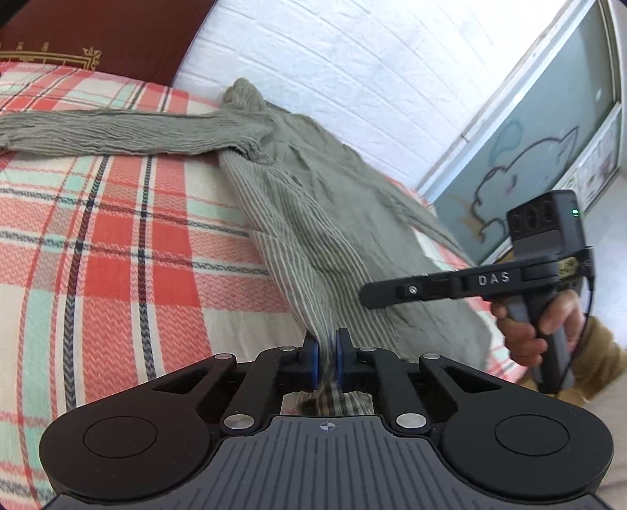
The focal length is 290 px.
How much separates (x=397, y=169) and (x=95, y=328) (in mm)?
871

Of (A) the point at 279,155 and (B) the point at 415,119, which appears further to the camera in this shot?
(B) the point at 415,119

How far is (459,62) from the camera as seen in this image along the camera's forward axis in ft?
1.981

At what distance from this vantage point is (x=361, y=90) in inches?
24.11

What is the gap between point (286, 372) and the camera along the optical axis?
0.308 ft

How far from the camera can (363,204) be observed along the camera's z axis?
479 millimetres

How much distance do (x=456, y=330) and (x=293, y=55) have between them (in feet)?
1.941

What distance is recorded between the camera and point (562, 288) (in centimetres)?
18.5

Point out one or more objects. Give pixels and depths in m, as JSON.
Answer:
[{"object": "bed", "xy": [118, 243], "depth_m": 0.176}]

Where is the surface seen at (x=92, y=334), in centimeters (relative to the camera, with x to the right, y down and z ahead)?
(-13.3, 4.0, 12.5)

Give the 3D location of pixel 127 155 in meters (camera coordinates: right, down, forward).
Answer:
(-0.208, -0.116, 0.243)

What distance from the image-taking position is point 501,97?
0.712m

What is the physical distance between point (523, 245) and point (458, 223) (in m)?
1.030

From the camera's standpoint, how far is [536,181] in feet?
3.782

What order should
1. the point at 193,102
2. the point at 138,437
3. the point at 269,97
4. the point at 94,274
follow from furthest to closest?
the point at 269,97, the point at 193,102, the point at 94,274, the point at 138,437

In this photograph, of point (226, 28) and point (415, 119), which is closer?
point (226, 28)

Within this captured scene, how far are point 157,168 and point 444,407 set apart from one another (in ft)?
1.031

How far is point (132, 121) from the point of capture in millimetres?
270
